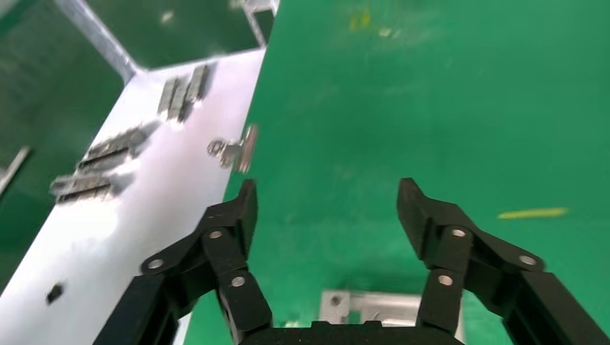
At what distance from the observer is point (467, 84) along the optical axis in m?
0.430

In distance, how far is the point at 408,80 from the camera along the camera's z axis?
46.1 cm

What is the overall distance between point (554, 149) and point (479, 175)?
8.8cm

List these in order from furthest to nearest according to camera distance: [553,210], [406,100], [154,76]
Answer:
[154,76]
[406,100]
[553,210]

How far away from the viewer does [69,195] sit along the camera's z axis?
0.732 metres

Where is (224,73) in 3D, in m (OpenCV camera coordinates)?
(-0.214, -0.271, 0.824)

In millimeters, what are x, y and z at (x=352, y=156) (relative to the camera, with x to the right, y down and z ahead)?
(62, -27, 417)

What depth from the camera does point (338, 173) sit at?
0.409 m

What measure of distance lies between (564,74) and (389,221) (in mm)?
301

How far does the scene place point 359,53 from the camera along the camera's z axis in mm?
519

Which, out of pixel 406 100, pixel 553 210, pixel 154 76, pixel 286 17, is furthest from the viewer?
pixel 154 76

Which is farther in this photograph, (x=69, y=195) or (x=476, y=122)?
(x=69, y=195)

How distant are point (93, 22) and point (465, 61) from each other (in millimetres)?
979

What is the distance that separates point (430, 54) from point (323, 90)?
0.172m

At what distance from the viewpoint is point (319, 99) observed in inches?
19.09

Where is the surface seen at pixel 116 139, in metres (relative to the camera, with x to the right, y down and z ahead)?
(-0.493, -0.096, 0.811)

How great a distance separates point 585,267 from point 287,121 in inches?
15.11

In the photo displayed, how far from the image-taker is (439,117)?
0.413 m

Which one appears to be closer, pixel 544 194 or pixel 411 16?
pixel 544 194

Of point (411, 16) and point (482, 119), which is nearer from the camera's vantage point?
point (482, 119)

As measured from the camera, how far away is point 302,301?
1.111 ft

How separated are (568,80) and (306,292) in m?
0.417

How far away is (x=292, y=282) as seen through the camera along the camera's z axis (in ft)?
1.155
